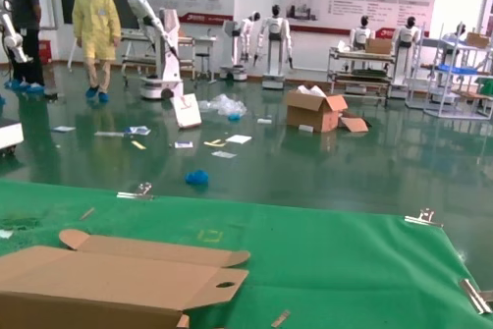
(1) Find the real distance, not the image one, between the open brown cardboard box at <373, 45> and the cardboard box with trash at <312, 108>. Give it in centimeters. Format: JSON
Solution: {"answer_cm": 327.5}
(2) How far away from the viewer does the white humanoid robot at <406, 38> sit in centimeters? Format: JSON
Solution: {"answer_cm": 691.3}
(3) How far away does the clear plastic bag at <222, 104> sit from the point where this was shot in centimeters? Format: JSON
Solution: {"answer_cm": 504.2}
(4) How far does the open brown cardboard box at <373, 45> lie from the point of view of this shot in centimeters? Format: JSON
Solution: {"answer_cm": 696.7}
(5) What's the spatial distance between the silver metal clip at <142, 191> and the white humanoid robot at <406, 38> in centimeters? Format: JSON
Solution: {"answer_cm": 692.1}
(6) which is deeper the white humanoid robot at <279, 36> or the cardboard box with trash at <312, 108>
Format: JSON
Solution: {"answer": "white humanoid robot"}
